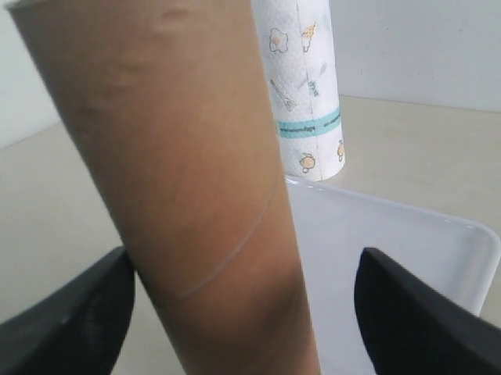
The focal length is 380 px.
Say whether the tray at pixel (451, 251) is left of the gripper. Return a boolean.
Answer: False
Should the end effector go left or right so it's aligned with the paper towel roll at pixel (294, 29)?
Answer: Right, I think.
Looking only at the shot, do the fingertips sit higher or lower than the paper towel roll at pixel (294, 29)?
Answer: The fingertips are lower in the shot.
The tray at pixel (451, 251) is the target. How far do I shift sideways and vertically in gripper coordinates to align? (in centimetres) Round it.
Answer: It's 18 centimetres right and 11 centimetres down.
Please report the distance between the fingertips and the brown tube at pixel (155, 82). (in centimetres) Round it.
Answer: Estimated at 7 centimetres.
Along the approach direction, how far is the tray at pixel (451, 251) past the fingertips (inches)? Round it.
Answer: About 7 inches, forward only.
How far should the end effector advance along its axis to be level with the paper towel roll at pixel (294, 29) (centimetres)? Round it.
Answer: I'd say 32 centimetres.
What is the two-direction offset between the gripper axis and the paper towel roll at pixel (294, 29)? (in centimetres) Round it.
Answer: You'd move 5 centimetres right and 7 centimetres up.
